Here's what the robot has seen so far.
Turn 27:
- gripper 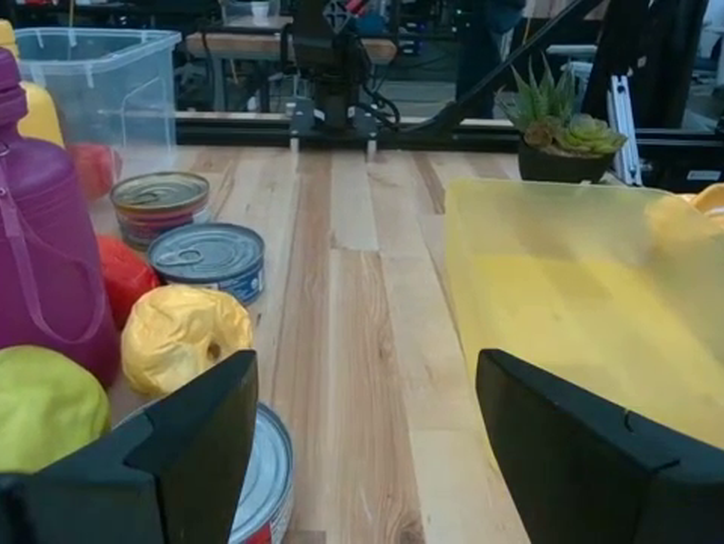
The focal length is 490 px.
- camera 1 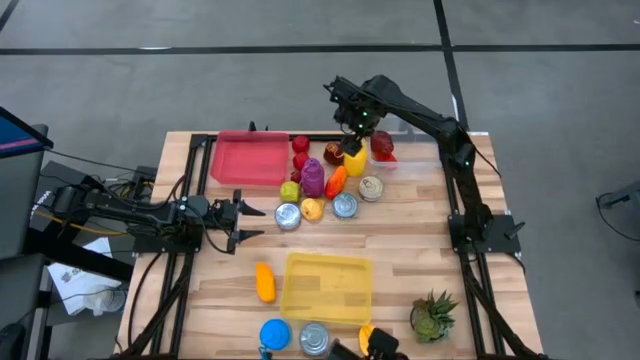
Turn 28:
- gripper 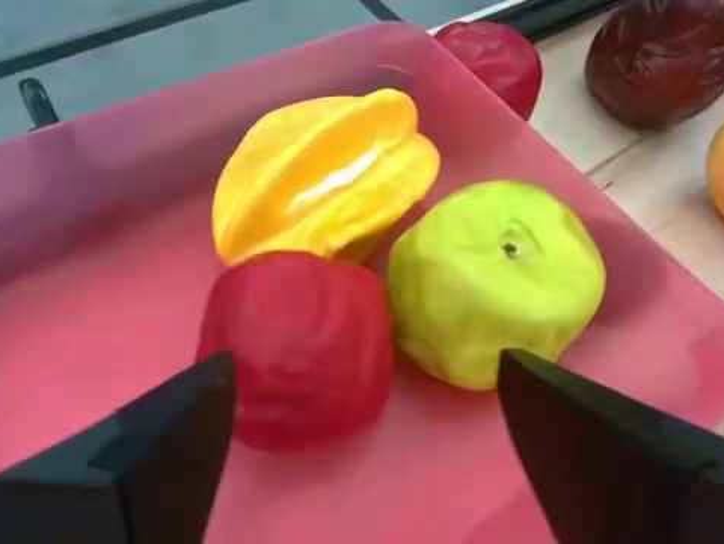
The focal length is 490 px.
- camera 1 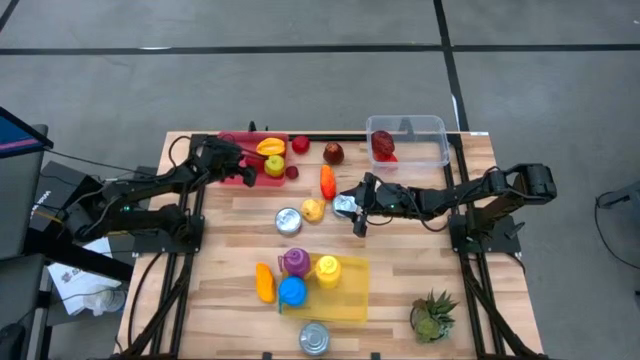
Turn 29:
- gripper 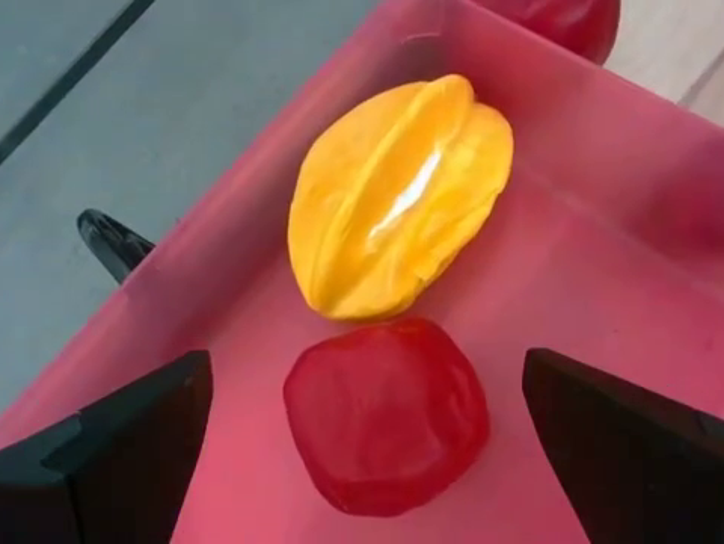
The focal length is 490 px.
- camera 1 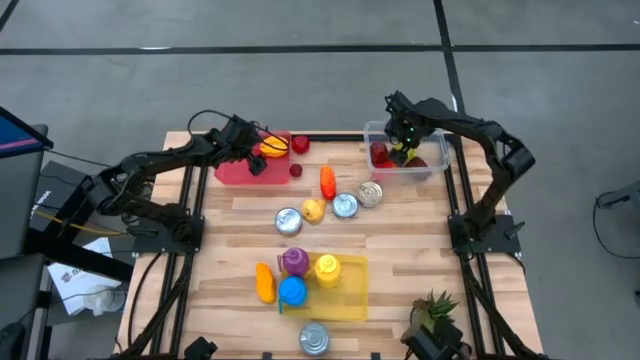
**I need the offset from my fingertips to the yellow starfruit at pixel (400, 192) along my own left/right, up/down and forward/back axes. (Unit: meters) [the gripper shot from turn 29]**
0.013 to the right, 0.026 up, 0.067 forward

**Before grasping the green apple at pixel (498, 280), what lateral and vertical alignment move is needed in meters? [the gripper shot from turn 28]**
0.039 to the right, 0.005 up

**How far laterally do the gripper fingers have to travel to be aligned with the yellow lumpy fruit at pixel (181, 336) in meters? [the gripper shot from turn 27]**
0.085 to the left

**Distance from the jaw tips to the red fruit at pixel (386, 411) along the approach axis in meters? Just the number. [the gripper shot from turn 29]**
0.020

